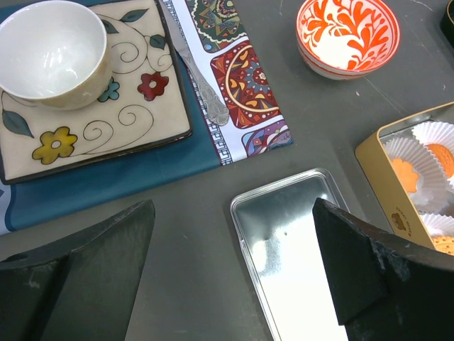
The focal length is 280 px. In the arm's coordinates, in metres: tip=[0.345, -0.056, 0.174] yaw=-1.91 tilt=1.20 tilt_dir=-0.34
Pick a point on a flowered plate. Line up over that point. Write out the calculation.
Flowered plate: at (139, 114)
Spot straight below the gripper: (233, 236)
Offset right in the image ≈ -0.108 m
Offset up in the image ≈ 0.136 m
Image right, in the arm's axes = (cos(yaw), sin(yaw)) = (cos(-1.91), sin(-1.91)) = (-0.333, -0.943)
Image up, in the arm's axes = (-sin(yaw), cos(yaw)) = (0.943, -0.333)
Move = offset right × image right + offset up × image up = -0.108 × (-0.333, -0.943) + 0.136 × (0.943, -0.333) = (0.164, 0.057) m
Target = tip + move = (0.345, -0.056) + (0.164, 0.057) = (0.509, 0.001) m
Length of the move = √(0.164² + 0.057²) = 0.174 m
Lined up already (within 0.02 m)? 0.174 ≥ 0.02, so no
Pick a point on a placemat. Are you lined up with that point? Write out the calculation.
Placemat: at (30, 202)
Spot straight below the gripper: (233, 236)
Offset right in the image ≈ -0.218 m
Offset up in the image ≈ 0.033 m
Image right, in the arm's axes = (cos(yaw), sin(yaw)) = (cos(-1.91), sin(-1.91)) = (-0.333, -0.943)
Image up, in the arm's axes = (-sin(yaw), cos(yaw)) = (0.943, -0.333)
Move = offset right × image right + offset up × image up = -0.218 × (-0.333, -0.943) + 0.033 × (0.943, -0.333) = (0.104, 0.195) m
Target = tip + move = (0.345, -0.056) + (0.104, 0.195) = (0.449, 0.139) m
Length of the move = √(0.104² + 0.195²) = 0.221 m
Lined up (within 0.02 m)? 0.221 ≥ 0.02, so no
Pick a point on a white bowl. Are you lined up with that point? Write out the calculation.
White bowl: at (55, 58)
Spot straight below the gripper: (233, 236)
Offset right in the image ≈ -0.205 m
Offset up in the image ≈ 0.195 m
Image right, in the arm's axes = (cos(yaw), sin(yaw)) = (cos(-1.91), sin(-1.91)) = (-0.333, -0.943)
Image up, in the arm's axes = (-sin(yaw), cos(yaw)) = (0.943, -0.333)
Move = offset right × image right + offset up × image up = -0.205 × (-0.333, -0.943) + 0.195 × (0.943, -0.333) = (0.252, 0.128) m
Target = tip + move = (0.345, -0.056) + (0.252, 0.128) = (0.597, 0.072) m
Length of the move = √(0.252² + 0.128²) = 0.283 m
Lined up (within 0.02 m)? 0.283 ≥ 0.02, so no
